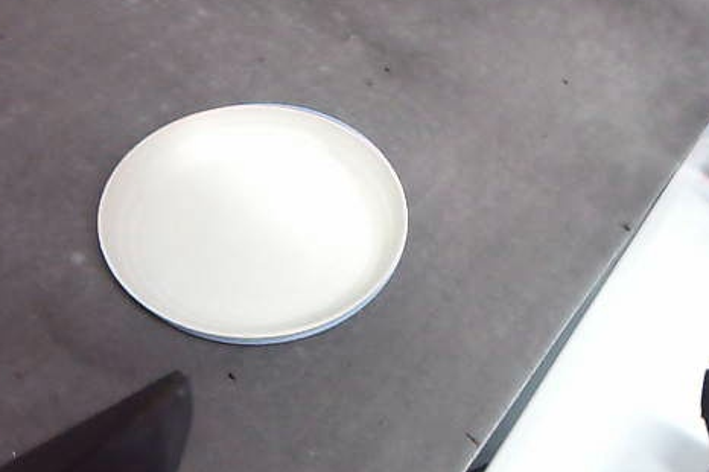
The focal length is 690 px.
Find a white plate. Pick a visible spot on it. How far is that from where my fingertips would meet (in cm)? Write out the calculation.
Where the fingertips would meet: pixel (455, 387), depth ≈ 12.3 cm
White plate: pixel (253, 223), depth ≈ 50.3 cm
Forward = object depth − fingertip depth = 50.3 − 12.3 = 38.0 cm
Right of the fingertips ≈ -14.4 cm
Down from the fingertips ≈ -2.9 cm
Total distance = √(forward² + right² + down²) = √(38.0² + (-14.4)² + (-2.9)²) = 40.7 cm
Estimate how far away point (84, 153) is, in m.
0.514
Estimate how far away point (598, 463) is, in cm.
45.4
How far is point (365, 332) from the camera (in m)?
0.475
